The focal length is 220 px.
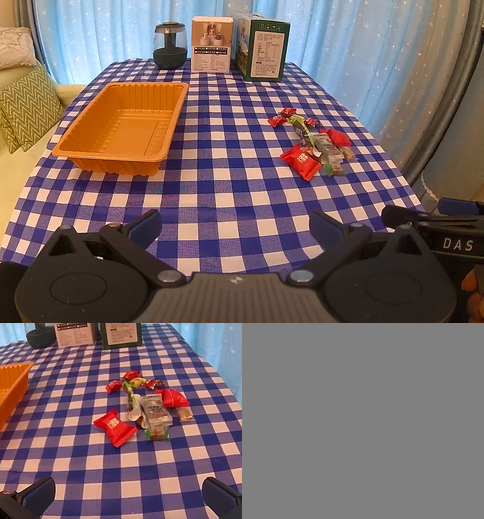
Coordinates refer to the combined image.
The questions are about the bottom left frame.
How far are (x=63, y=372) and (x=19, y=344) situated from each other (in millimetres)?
456

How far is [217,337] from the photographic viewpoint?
897 millimetres

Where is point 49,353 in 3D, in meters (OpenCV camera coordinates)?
(-0.251, -0.235, 0.736)

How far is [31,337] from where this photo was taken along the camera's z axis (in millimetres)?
767

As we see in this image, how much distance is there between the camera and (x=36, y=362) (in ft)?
2.247

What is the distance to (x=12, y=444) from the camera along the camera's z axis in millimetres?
405

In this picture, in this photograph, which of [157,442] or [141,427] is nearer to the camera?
[157,442]

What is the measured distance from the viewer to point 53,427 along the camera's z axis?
1.418 ft

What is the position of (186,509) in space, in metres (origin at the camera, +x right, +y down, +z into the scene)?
(0.086, 0.117, 0.271)

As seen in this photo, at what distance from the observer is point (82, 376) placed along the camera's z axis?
22.56 inches

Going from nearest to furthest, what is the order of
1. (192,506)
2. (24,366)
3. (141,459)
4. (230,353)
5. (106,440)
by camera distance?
(192,506)
(141,459)
(106,440)
(24,366)
(230,353)

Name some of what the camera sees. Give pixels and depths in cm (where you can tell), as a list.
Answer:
- dark glass jar (39,326)
- large red packet (116,427): 38.0 cm
- triangular red pack (173,397): 41.9 cm

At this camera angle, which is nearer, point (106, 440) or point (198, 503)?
point (198, 503)

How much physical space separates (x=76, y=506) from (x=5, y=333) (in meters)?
1.215

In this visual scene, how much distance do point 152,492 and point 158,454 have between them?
0.072 meters

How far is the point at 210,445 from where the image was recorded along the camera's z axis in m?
0.352

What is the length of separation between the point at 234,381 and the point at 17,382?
3.101ft

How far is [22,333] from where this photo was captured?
1119 millimetres
